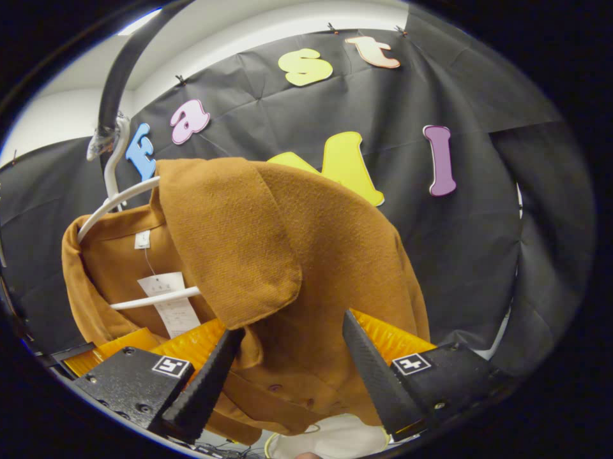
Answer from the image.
**Question:** How far back from the lens is point 325,97?
**Answer:** I'd estimate 0.592 m.

**Question:** How far back from the lens is point 344,268?
**Answer:** I'd estimate 0.130 m.

**Question:** How far back from the lens is point 356,319?
**Answer:** I'd estimate 0.122 m.

